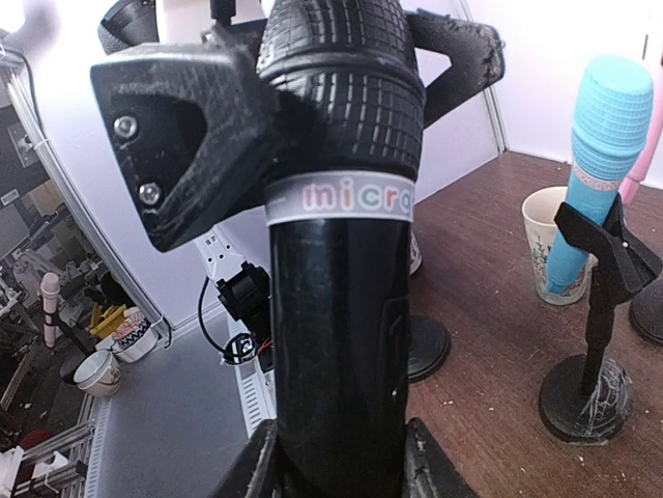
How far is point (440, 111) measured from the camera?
0.099 metres

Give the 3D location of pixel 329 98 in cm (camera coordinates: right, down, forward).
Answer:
(-0.1, -2.9, 6.4)

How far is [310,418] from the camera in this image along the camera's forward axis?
7.1cm

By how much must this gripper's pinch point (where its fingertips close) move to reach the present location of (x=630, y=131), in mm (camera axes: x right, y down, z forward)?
(140, -110, 30)

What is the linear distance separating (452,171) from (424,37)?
2.840 feet

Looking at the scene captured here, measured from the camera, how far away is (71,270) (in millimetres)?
1008

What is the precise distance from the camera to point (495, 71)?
79mm

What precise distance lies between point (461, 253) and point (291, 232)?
57.2 cm

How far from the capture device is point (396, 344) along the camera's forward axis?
74mm

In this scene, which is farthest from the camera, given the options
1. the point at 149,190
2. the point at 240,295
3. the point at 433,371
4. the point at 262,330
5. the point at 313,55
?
the point at 262,330

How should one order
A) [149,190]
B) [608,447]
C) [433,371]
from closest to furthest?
[149,190], [608,447], [433,371]

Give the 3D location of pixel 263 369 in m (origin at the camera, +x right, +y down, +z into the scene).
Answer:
(-0.119, 0.200, 0.540)

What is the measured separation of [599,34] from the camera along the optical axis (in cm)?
45.8

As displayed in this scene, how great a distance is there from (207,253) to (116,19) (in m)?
0.398

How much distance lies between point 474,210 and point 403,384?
2.237 ft

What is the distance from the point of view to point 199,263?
2.453 feet

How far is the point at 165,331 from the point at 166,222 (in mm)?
777

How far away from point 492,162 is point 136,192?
91.5 cm

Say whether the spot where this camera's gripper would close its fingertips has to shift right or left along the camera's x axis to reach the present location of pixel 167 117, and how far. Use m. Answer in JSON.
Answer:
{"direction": "left", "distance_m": 0.043}

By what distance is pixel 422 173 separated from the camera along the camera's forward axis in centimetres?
86.1

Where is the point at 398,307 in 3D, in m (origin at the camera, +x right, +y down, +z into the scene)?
(0.013, 0.013, 0.074)

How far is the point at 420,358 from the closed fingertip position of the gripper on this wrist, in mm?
364

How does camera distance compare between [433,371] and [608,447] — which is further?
[433,371]

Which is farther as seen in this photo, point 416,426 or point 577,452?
point 577,452

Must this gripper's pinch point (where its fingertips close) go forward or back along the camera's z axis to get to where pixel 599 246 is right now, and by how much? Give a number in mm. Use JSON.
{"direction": "forward", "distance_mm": 93}

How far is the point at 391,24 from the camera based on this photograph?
68 mm

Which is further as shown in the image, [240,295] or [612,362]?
[240,295]
